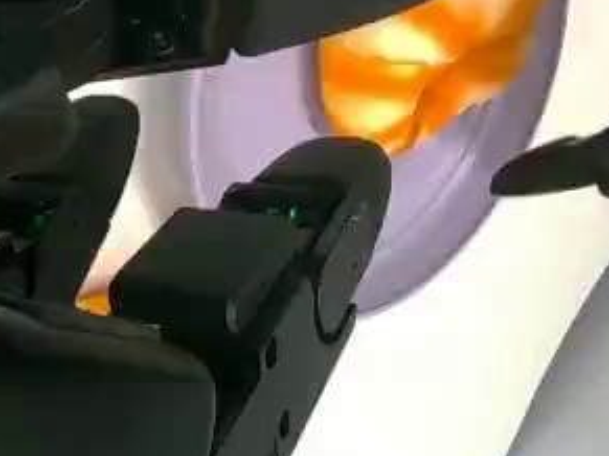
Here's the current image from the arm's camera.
Of the spot at pixel (407, 241) and the spot at pixel (178, 333), the camera is farther from the spot at pixel (407, 241).
The distance from the camera to the spot at pixel (139, 226) is 28.5 cm.
Of the spot at pixel (279, 134) and the spot at pixel (448, 193), the one in front from the camera's view is the spot at pixel (279, 134).
The estimated depth of the spot at pixel (356, 59) from the camera is 29.8 cm.
